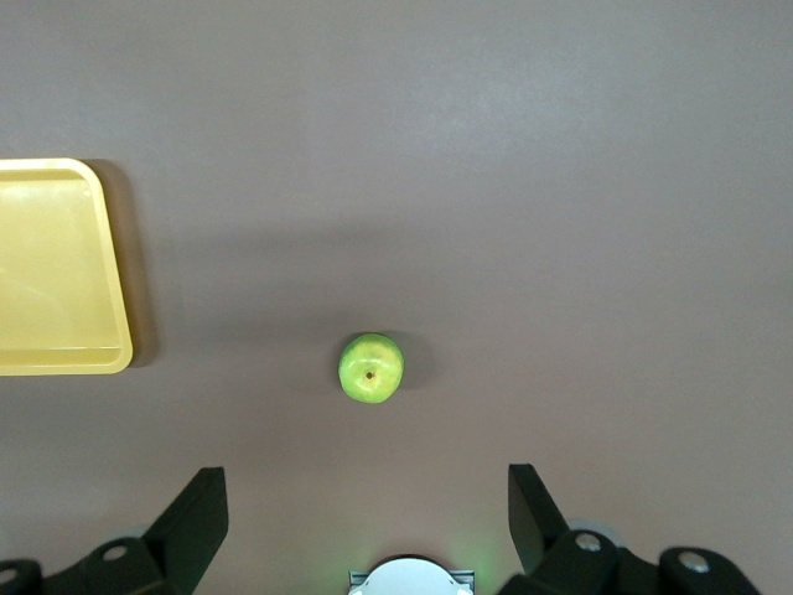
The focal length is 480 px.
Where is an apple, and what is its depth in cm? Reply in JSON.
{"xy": [371, 367], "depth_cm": 55.2}
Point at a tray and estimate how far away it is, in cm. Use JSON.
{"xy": [51, 274], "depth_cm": 59.7}
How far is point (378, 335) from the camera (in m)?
0.601
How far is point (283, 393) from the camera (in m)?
0.635
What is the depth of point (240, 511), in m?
0.689
